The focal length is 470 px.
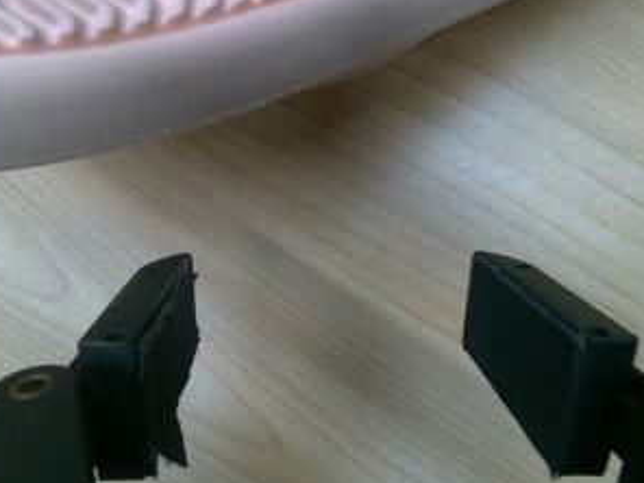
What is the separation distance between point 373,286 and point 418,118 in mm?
54

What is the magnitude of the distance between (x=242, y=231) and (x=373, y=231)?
0.040 meters

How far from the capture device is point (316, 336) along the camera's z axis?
0.142 metres

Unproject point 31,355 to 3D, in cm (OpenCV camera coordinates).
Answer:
(-9.0, 3.5, 13.8)

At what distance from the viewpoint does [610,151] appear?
0.150m

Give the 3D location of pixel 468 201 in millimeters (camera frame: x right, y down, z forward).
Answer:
(44, -12, 147)

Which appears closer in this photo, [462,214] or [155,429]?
[155,429]

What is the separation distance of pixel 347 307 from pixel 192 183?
6.1cm

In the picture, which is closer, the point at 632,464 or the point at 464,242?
the point at 632,464

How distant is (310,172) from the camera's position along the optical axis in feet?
0.482

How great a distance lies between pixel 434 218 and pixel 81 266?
0.360 ft

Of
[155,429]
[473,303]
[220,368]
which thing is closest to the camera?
[155,429]

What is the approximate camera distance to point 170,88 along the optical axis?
0.213 feet

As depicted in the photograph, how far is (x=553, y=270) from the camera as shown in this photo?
146 millimetres

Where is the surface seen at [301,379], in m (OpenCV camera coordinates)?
(-0.006, 0.041, 0.140)

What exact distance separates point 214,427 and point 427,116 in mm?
115

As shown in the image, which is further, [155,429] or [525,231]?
[525,231]

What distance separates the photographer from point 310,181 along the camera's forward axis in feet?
0.481

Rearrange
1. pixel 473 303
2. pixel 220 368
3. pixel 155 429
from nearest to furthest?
pixel 155 429
pixel 473 303
pixel 220 368

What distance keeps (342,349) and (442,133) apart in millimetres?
73

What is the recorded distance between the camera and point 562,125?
0.494 ft

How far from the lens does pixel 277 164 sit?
147mm

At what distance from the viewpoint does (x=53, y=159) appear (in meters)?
0.064
